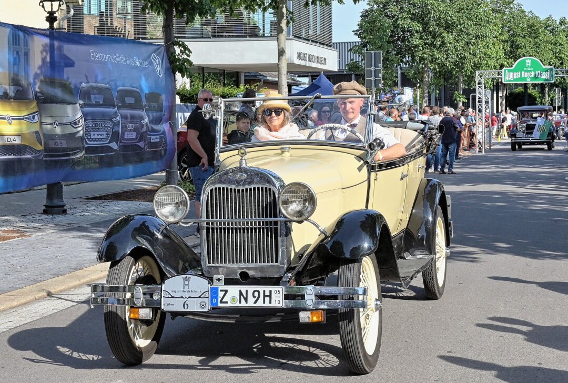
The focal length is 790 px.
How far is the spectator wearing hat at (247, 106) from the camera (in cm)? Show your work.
Edge pixels: (254, 90), (251, 120)
True size ~ 25.1 cm
Size in the image = sqrt((254 - 251)**2 + (120 - 90)**2) = 30 px
Distance = focal length * true size / size in the image = 790 * 25.1 / 30 = 661.0 cm
